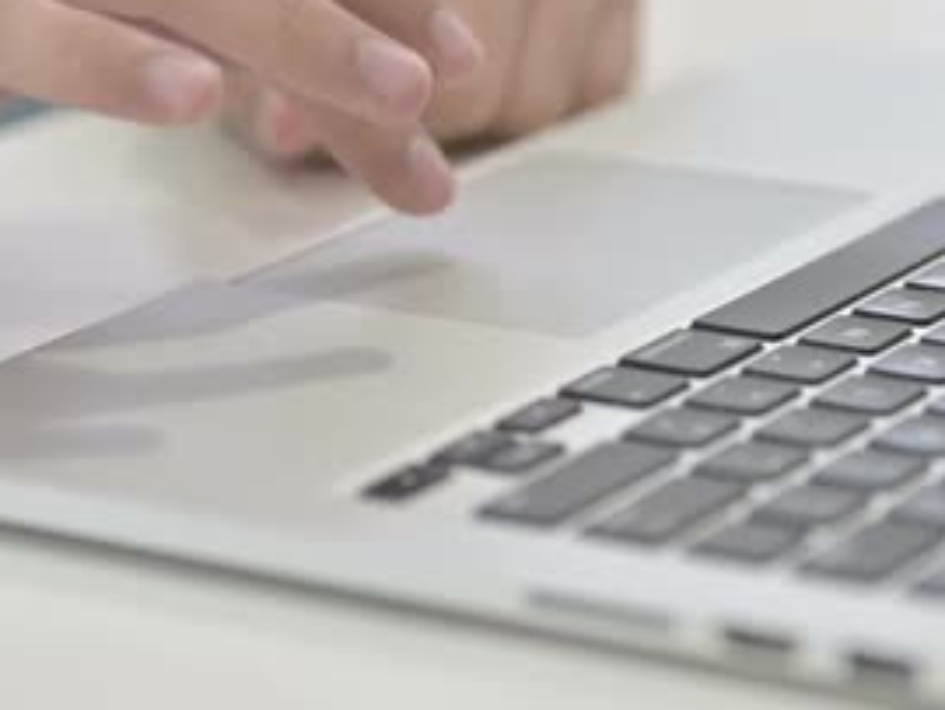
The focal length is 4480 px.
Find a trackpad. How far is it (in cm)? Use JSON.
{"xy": [561, 246], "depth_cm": 95.7}
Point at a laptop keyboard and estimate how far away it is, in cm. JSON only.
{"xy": [911, 375], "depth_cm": 82.8}
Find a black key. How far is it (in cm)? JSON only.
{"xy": [855, 271], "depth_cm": 91.2}
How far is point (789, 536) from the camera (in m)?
0.747
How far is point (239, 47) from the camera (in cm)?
90.0
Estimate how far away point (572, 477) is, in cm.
78.0
